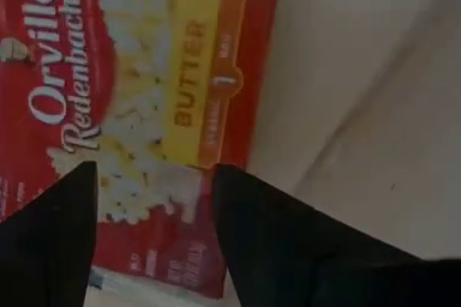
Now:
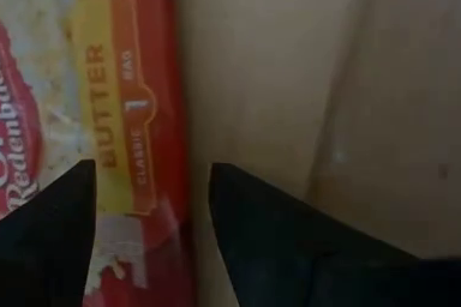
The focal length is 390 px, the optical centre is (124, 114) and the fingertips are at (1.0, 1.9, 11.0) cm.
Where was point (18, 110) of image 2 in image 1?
[92, 59]
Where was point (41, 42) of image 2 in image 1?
[138, 4]
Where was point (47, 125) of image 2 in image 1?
[124, 78]
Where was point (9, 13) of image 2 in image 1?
out of view
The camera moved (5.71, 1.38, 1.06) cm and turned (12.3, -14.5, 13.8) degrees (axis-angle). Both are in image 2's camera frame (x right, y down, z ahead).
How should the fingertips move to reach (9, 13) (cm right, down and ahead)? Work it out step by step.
In image 1: out of view, so can't triangulate
Depth ~ 13.6 cm
Right of the camera = (x - centre x) * depth / focal length = (9 - 124) * 13.6 / 390 = -4.0 cm
Down from the camera = (y - centre y) * depth / focal length = (13 - 114) * 13.6 / 390 = -3.5 cm
From the fingertips = (right, down, depth) - fingertips = (-4.0, -3.5, 13.6) - (1.0, 1.9, 11.0) = (-5.0, -5.4, 2.6) cm
If I closed now, would that point be between the fingertips? no
